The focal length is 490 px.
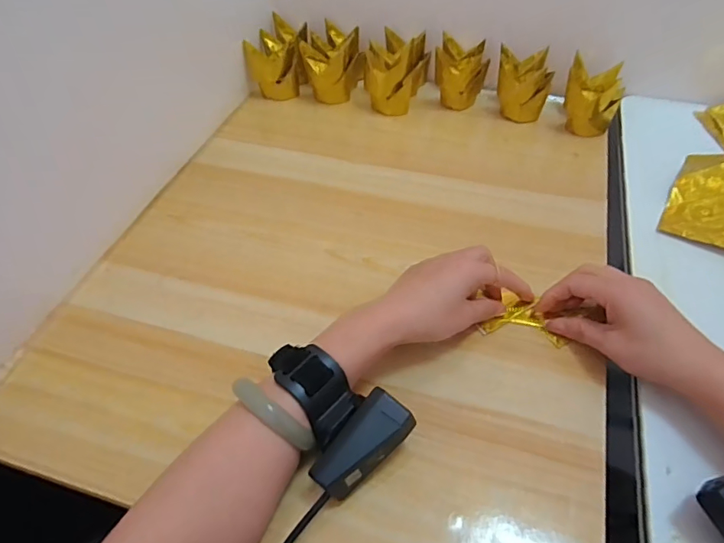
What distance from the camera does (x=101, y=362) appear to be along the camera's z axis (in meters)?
0.394

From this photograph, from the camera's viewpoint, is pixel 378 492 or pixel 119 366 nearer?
pixel 378 492

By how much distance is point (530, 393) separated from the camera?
361 millimetres

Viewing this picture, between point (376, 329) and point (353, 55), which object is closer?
point (376, 329)

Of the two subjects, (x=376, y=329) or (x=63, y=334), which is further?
(x=63, y=334)

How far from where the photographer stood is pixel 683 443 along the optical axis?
1.032 ft

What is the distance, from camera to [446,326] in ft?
1.177

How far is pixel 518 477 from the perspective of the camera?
320 mm

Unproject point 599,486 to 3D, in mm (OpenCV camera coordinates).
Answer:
(157, 142, 312)

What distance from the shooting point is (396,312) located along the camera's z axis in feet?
1.126

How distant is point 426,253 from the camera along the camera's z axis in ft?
1.513

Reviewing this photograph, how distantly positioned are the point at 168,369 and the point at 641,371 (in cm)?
35.4

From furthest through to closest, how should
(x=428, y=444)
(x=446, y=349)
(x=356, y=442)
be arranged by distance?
1. (x=446, y=349)
2. (x=428, y=444)
3. (x=356, y=442)

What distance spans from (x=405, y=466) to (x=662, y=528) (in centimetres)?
16.0

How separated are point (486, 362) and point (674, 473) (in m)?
0.141

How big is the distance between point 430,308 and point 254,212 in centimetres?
23.7

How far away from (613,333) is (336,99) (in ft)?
1.491

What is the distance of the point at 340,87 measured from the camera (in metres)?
0.637

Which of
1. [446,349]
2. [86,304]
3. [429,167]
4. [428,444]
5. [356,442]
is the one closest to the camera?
[356,442]

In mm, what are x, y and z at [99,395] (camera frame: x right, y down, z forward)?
(-197, 94, 376)

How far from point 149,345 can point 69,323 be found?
0.074 m

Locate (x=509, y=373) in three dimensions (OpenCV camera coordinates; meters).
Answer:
(0.115, 0.079, 0.373)

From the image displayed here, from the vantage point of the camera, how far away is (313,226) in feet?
1.606
